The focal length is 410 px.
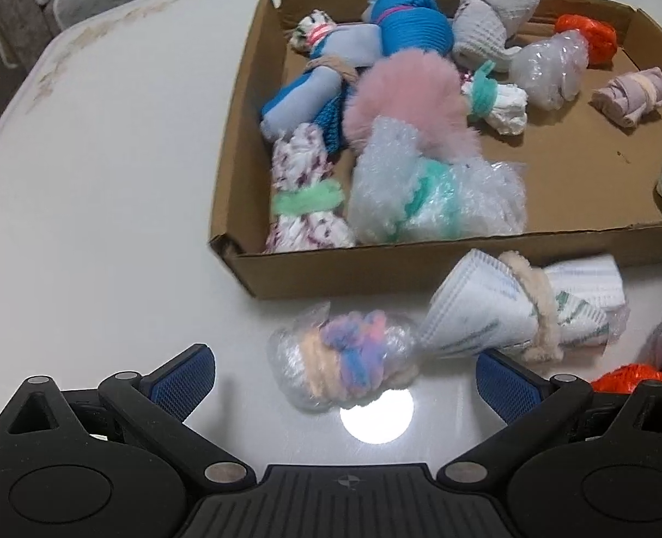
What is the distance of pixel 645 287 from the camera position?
6.01 inches

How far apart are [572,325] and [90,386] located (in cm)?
20.9

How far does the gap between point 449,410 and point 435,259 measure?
58 mm

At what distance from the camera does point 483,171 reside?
154mm

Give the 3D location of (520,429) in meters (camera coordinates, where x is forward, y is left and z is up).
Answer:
(0.069, -0.037, -0.032)

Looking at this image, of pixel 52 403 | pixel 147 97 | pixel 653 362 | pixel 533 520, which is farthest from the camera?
pixel 147 97

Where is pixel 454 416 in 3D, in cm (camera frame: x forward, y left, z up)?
(14.3, -4.7, -5.7)

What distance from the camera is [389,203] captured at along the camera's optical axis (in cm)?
14.8

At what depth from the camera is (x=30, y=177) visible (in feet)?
0.828

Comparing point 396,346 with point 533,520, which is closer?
point 533,520

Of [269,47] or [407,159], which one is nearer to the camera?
[407,159]

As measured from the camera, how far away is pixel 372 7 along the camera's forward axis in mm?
233

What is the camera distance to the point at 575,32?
191 millimetres

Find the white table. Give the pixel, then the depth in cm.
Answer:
(77, 195), 23.0 cm

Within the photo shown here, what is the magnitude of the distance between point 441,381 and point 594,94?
207 millimetres

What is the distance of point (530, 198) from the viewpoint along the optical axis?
184 mm

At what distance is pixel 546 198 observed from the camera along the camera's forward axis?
183mm

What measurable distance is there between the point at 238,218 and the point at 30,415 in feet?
0.344

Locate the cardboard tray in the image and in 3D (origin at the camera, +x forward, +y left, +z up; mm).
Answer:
(404, 269), at (154, -28, 0)
